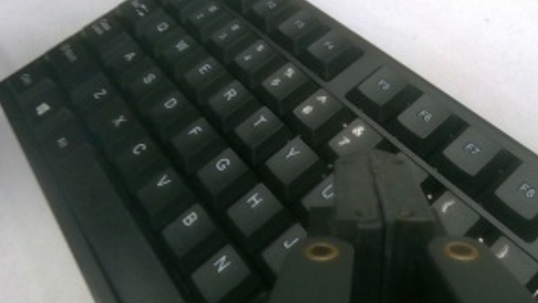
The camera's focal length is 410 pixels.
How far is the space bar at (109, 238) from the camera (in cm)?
12.9
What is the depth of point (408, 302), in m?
0.078
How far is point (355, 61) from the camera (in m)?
0.149
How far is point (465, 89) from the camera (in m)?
0.161
